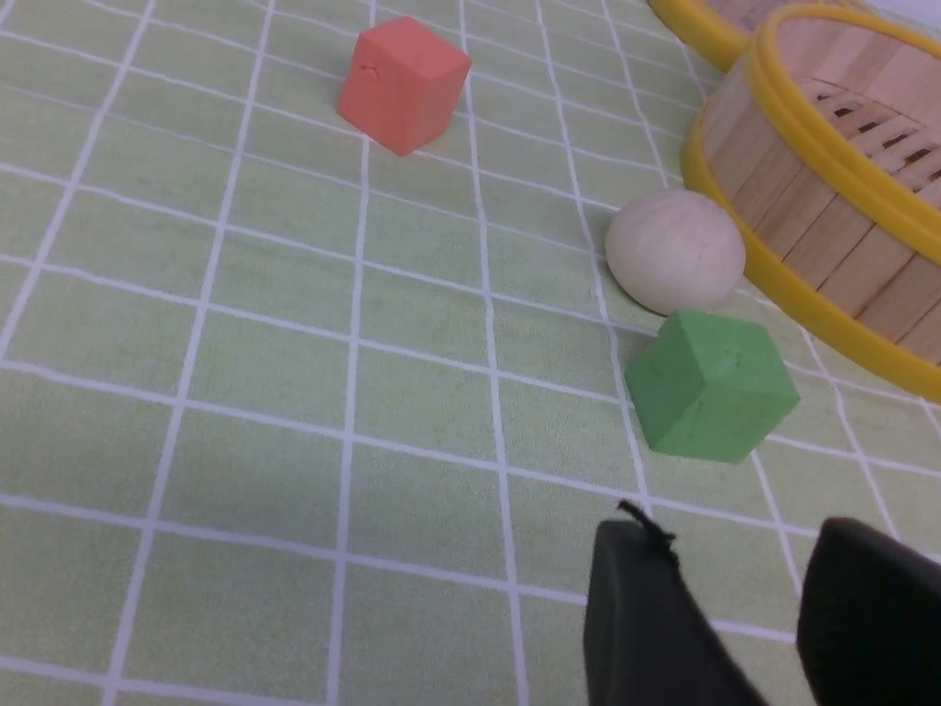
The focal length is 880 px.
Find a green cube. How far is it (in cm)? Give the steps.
Location: (714, 393)
Endpoints: (648, 446), (765, 329)
Span in the image = √((765 − 648)² + (446 − 329)²) = 165 px
Real span ≈ 5.5 cm
Depth = focal length × real span ÷ span in the image = 880 × 5.5 ÷ 165 = 29.3 cm
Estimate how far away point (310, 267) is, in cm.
29.8
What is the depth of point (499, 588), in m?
0.241
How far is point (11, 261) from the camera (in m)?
0.257
